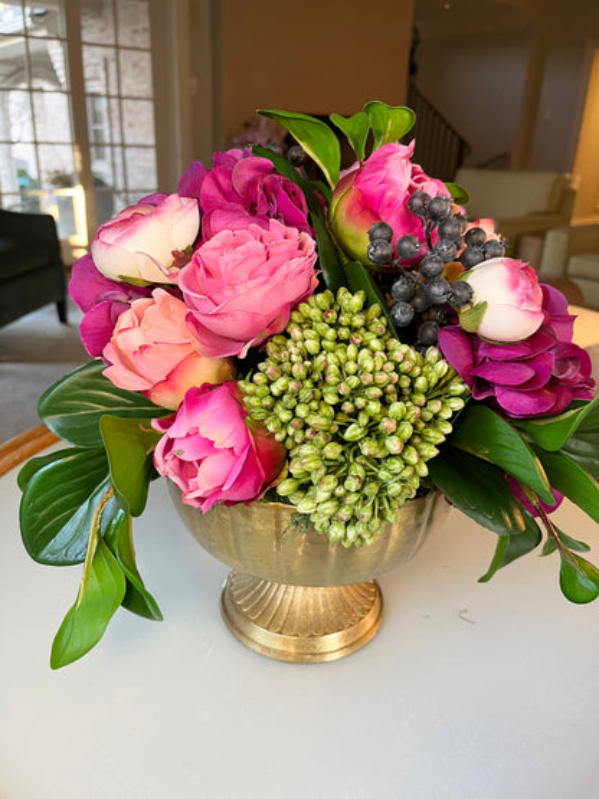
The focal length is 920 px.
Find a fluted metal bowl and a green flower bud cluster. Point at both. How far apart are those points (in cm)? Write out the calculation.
Fluted metal bowl: at (303, 576), depth ≈ 64.9 cm
Green flower bud cluster: at (352, 412), depth ≈ 55.7 cm
Difference across the image ≈ 12.1 cm
Depth difference = 64.9 − 55.7 = 9.2 cm
Total distance = √(difference across the image² + depth difference²) = √(12.1² + 9.2²) = 15.2 cm
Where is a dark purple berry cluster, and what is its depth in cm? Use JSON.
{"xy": [428, 267], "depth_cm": 54.8}
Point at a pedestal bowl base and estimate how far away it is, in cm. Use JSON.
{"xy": [301, 618], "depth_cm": 73.0}
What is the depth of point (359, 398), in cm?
54.6
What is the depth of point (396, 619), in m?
0.77
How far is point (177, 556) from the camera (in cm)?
85.0
